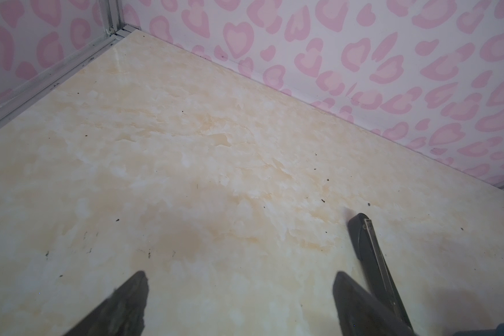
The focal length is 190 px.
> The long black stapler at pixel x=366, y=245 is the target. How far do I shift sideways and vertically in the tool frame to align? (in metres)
Shift 0.196 m to the right and 0.134 m down.
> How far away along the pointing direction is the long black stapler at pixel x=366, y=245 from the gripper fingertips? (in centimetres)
Still 15.0 cm.
